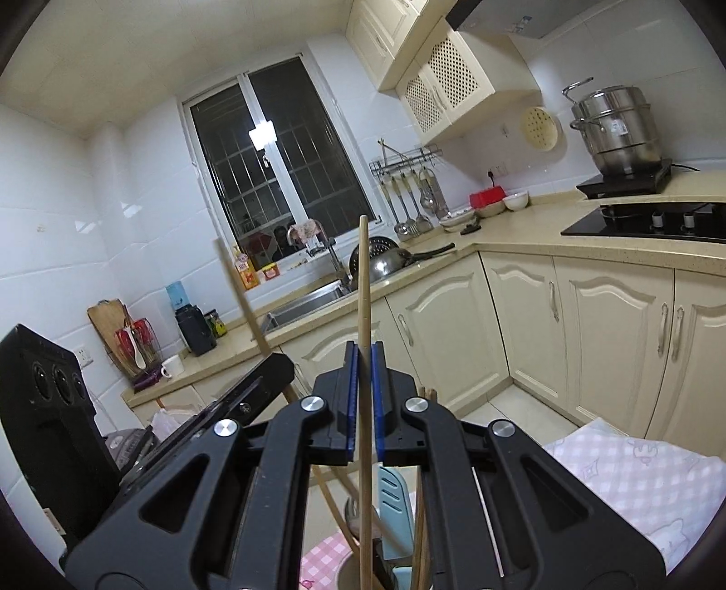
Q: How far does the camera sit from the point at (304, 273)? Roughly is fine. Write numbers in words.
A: One hundred fifty-five centimetres
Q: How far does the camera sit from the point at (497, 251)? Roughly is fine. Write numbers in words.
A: Ninety-five centimetres
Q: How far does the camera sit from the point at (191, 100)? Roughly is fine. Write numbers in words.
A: One hundred thirty-three centimetres
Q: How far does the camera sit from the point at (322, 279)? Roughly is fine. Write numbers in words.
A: One hundred fifty-three centimetres
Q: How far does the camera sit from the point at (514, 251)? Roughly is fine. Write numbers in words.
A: Eighty-five centimetres
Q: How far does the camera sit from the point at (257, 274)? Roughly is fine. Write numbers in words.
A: One hundred fifty-three centimetres
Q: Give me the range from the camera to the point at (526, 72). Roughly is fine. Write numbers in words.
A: Eighty-three centimetres
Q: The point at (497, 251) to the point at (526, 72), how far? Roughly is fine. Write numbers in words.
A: Eighty-six centimetres
